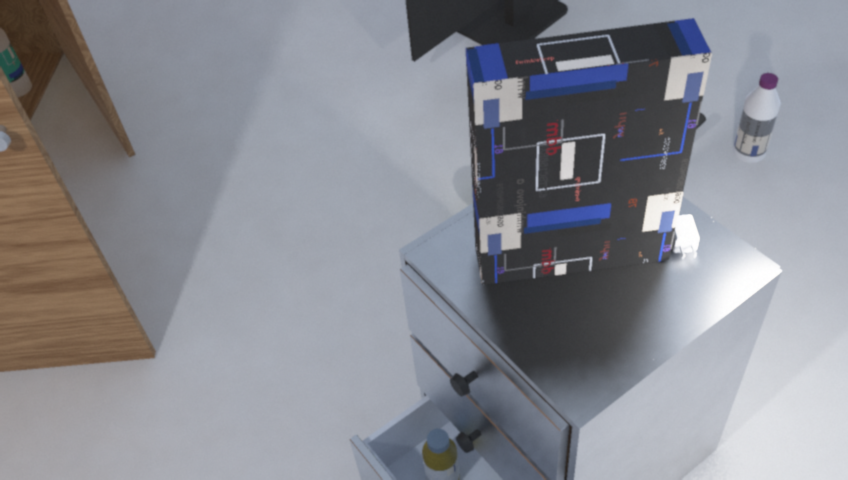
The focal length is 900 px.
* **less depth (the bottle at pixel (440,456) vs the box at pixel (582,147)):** The box
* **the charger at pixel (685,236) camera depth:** 100.4 cm
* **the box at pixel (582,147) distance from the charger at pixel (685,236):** 21.3 cm
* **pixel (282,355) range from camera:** 147.5 cm
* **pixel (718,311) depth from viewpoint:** 96.6 cm
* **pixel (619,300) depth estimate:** 98.5 cm
